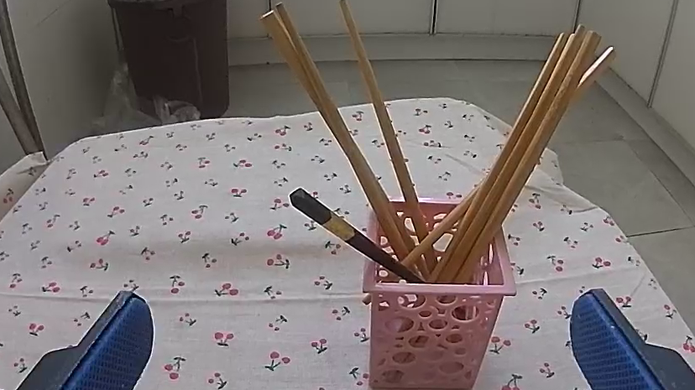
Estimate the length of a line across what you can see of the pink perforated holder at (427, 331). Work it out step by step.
Real span ≈ 6.9 cm
Edge pixels: (371, 318), (500, 309)
Apparent span = √((500 - 371)² + (318 - 309)²) = 129 px
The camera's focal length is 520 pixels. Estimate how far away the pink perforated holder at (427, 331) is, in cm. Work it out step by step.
Distance from the camera = focal length · real span / apparent span = 520 · 6.9 / 129 = 27.8 cm
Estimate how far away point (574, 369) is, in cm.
31.6
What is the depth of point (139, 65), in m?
0.967
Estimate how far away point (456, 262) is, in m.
0.291
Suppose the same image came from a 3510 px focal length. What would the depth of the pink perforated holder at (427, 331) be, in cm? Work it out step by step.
Distance from the camera = focal length · real span / apparent span = 3510 · 6.9 / 129 = 187.7 cm
